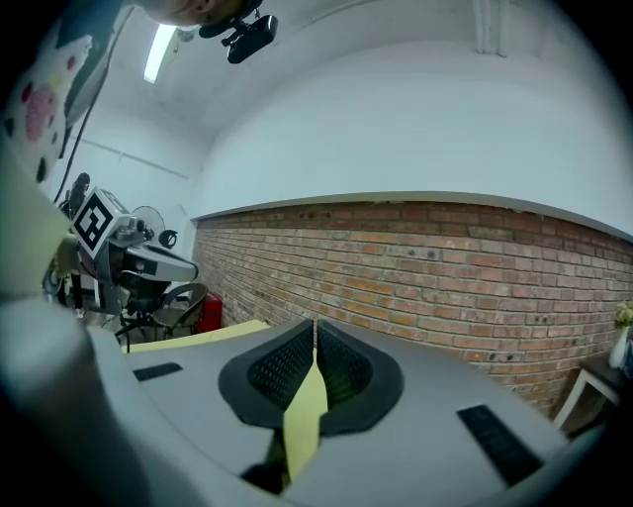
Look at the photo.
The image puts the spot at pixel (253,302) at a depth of 108 centimetres.
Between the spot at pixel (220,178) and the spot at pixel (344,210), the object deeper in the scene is the spot at pixel (220,178).
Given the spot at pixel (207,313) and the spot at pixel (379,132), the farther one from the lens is the spot at pixel (207,313).
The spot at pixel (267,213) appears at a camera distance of 113 centimetres.
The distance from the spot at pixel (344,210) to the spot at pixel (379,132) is 44 centimetres.
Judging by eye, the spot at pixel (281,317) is 92 centimetres from the camera.
